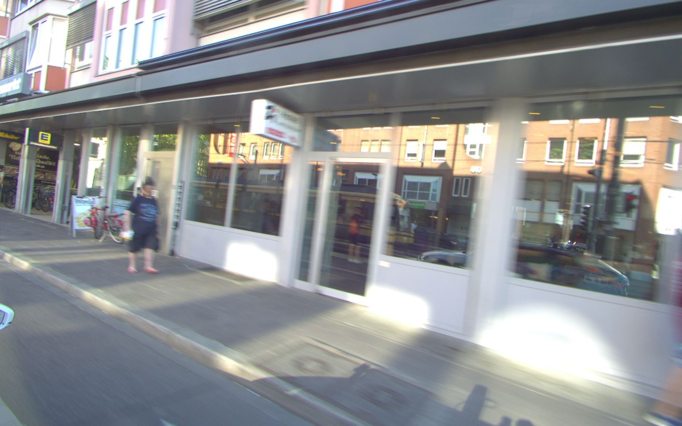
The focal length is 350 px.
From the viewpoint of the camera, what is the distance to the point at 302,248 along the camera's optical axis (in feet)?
20.4

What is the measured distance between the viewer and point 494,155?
4401 millimetres

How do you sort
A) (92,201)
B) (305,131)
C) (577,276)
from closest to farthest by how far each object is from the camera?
(305,131) < (577,276) < (92,201)

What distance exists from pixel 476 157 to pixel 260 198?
6.15m

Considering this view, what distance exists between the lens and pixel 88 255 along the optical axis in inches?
294

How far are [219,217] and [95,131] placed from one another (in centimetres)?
512

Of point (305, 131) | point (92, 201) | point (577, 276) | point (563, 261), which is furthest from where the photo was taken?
point (92, 201)

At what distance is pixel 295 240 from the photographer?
239 inches

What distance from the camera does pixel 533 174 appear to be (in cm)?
924

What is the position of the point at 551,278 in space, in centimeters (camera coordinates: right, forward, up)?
(450, 753, -116)

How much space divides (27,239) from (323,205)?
829cm

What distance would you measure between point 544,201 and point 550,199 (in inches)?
7.0

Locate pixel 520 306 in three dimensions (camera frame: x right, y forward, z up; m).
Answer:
(2.15, 4.24, -0.98)

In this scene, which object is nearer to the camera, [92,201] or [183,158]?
[183,158]

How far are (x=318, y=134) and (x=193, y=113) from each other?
8.69 feet

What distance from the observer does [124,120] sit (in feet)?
27.3

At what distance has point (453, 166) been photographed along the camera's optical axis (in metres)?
10.1

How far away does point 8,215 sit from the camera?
13706 millimetres

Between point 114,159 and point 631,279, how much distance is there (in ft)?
40.4

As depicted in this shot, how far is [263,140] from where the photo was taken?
538cm

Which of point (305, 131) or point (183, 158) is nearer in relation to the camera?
point (305, 131)

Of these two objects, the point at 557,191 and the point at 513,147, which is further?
the point at 557,191

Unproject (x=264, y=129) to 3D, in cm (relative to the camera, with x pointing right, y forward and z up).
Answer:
(-118, 531, 136)
